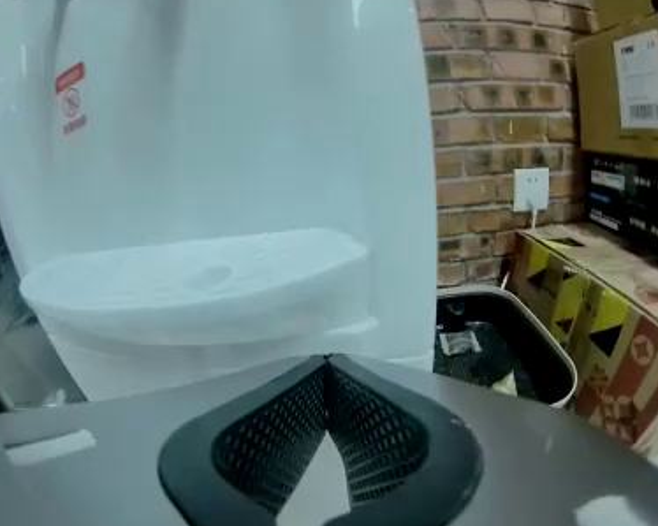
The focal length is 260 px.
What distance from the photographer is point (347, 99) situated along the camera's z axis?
98mm

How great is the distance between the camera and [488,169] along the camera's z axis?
521 millimetres

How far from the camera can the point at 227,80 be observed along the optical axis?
108 mm

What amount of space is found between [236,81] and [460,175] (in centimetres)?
54.9

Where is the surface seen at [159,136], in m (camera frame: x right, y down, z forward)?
(-0.096, -0.068, 0.123)

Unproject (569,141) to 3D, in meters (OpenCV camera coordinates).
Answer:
(0.588, -0.274, 0.476)

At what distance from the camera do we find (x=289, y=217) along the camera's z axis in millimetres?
128

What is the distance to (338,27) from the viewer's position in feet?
0.271

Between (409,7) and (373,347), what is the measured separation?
0.163 m

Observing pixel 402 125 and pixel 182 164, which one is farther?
pixel 182 164

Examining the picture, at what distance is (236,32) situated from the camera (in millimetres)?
98

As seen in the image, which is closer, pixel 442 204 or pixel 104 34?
pixel 104 34

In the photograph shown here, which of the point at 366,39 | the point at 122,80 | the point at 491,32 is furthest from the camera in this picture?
the point at 491,32

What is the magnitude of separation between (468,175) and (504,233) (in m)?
0.171

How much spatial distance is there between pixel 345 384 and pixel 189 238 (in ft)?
0.378

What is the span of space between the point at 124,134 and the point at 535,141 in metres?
0.732

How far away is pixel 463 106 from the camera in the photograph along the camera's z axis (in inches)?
18.69

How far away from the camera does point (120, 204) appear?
14.1 centimetres

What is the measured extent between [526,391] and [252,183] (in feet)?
1.622

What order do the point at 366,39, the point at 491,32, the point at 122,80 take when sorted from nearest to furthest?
the point at 366,39, the point at 122,80, the point at 491,32

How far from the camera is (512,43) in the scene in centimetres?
40.5

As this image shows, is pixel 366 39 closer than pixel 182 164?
Yes

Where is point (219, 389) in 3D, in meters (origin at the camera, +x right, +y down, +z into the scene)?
(-0.035, 0.041, 0.080)
